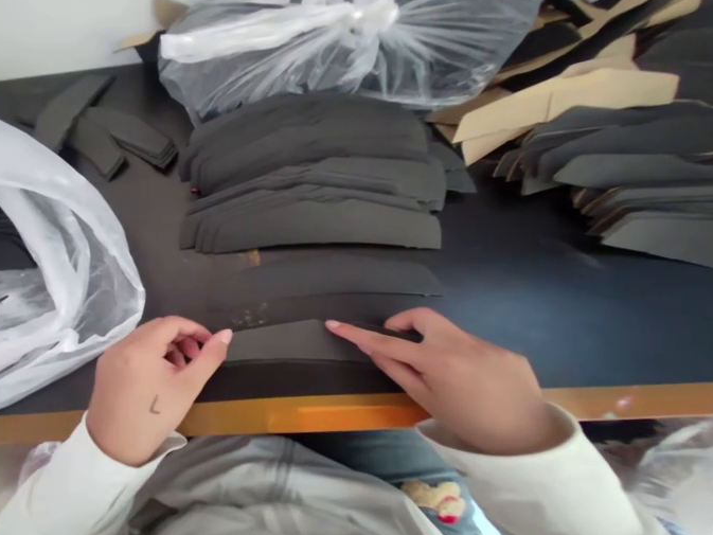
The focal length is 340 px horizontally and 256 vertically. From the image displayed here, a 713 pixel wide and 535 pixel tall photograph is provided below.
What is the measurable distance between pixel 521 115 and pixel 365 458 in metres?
0.471

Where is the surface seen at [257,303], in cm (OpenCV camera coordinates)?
(-8.3, 4.3, 29.4)

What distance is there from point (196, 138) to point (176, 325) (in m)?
0.225

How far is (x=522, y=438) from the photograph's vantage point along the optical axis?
0.251 m

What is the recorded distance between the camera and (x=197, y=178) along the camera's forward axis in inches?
11.63

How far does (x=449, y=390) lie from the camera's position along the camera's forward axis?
0.827 feet

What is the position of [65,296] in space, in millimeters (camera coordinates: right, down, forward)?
(-229, 32, 213)

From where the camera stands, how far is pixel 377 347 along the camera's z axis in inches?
10.82

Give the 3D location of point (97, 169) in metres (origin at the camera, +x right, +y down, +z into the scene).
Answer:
(-0.274, -0.150, 0.305)

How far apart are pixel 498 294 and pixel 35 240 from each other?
407mm

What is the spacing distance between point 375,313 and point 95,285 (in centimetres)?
25.5

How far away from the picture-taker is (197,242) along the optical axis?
0.957 ft

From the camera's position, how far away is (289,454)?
1.153 feet

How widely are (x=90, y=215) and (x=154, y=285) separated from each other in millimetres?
104

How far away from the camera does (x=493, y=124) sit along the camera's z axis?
411mm

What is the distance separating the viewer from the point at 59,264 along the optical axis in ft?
0.715

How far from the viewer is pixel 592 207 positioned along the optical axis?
0.410m
